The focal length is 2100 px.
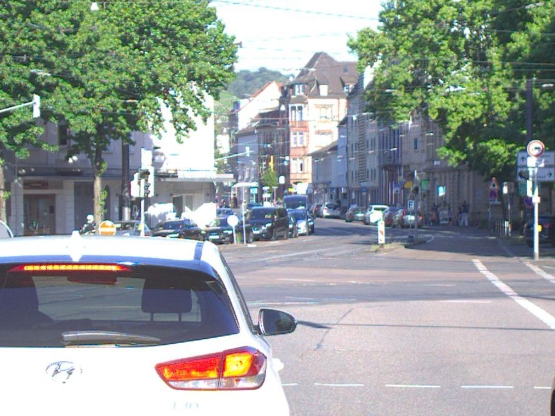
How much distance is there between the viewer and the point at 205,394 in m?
8.17

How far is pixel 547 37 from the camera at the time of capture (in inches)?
2980

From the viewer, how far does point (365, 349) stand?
25622mm

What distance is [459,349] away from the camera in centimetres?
2588

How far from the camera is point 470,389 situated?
20064 mm
